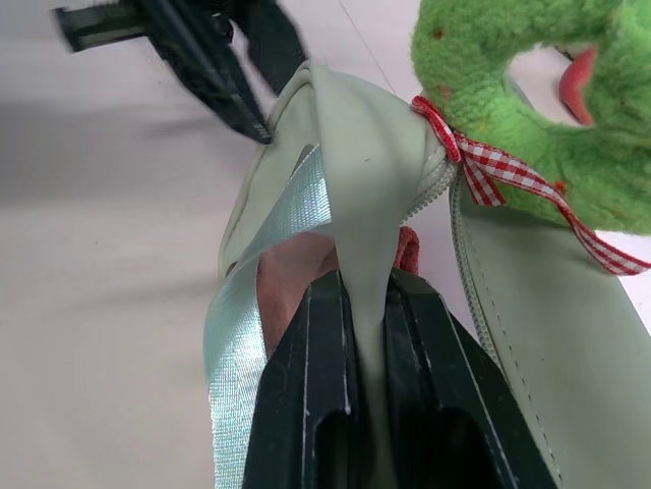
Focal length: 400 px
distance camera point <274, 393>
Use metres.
0.060
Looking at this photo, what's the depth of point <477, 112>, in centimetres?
9.7
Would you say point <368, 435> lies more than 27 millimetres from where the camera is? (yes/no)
yes
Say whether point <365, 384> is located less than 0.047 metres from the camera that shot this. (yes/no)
no
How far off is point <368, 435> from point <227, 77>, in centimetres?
13.4
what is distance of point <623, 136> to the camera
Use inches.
3.4
